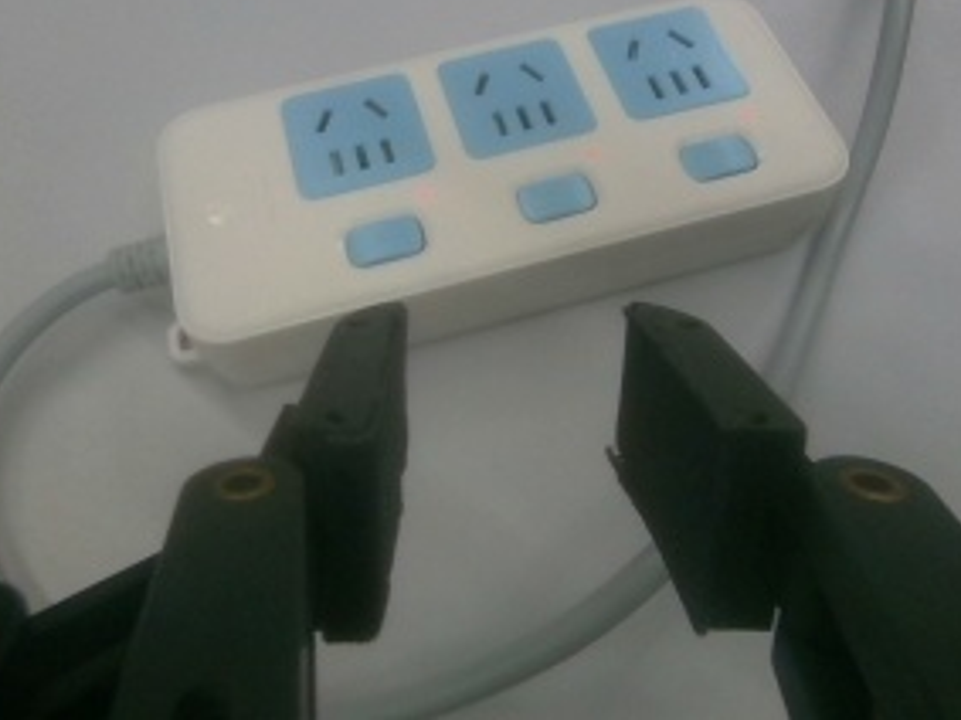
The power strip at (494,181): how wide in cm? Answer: 7.3 centimetres
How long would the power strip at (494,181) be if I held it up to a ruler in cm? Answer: 16.4 centimetres
